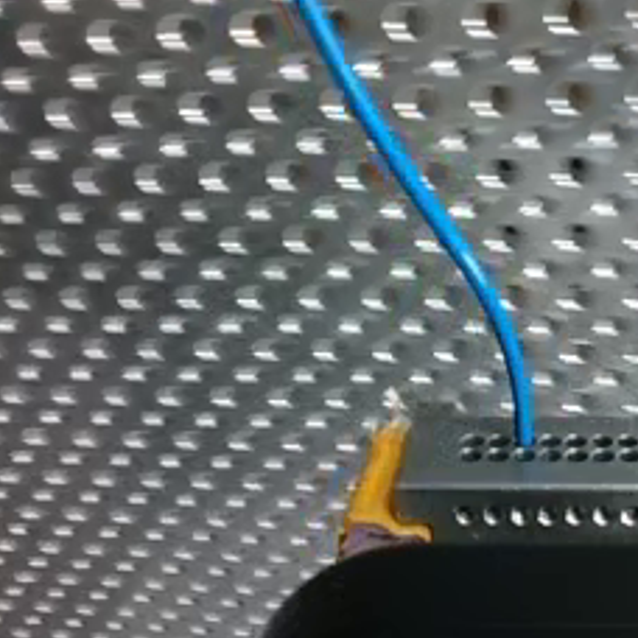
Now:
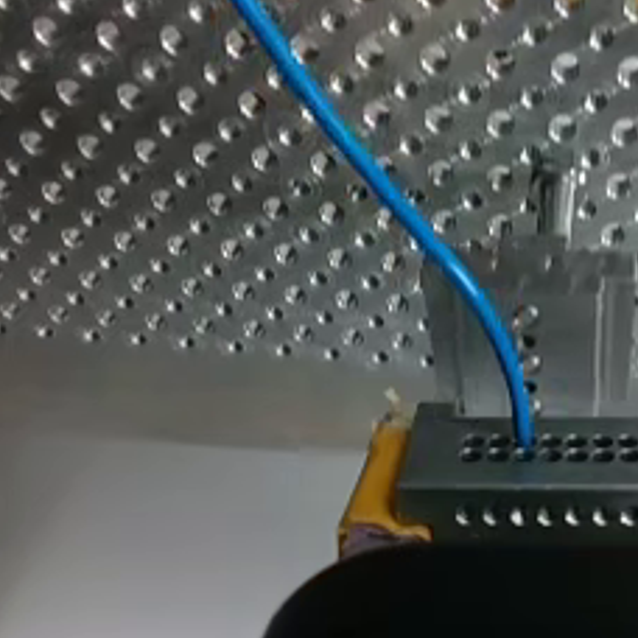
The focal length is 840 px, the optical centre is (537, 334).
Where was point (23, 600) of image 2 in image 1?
out of view
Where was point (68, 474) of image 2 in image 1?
out of view
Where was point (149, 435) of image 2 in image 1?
out of view
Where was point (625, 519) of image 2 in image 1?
moved
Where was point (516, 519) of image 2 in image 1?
moved
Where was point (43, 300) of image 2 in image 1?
out of view
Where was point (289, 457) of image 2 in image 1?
out of view
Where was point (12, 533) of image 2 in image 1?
out of view
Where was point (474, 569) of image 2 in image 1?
on the gripper
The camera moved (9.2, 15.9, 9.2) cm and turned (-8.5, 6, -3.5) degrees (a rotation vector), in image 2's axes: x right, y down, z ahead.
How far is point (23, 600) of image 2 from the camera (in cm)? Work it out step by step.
Same point in image 1: out of view, so can't triangulate
Depth: about 52.5 cm
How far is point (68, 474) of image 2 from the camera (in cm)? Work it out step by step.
Same point in image 1: out of view, so can't triangulate
Depth: about 44.3 cm
